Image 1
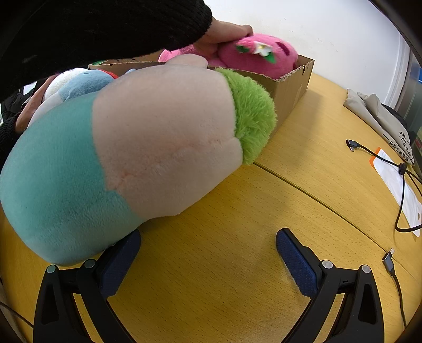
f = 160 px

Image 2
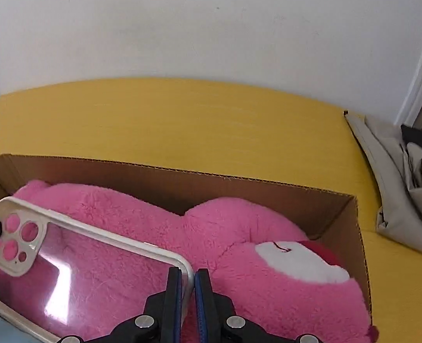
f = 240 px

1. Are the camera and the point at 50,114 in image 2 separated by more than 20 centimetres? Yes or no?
Yes.
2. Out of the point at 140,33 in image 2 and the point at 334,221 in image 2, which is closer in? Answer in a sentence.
That's the point at 334,221 in image 2.
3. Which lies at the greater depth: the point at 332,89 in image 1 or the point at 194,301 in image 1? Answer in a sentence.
The point at 332,89 in image 1 lies farther out.
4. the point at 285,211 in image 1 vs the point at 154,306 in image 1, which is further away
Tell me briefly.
Looks like the point at 285,211 in image 1.
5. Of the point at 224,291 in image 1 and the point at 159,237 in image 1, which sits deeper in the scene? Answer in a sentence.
I think the point at 159,237 in image 1.
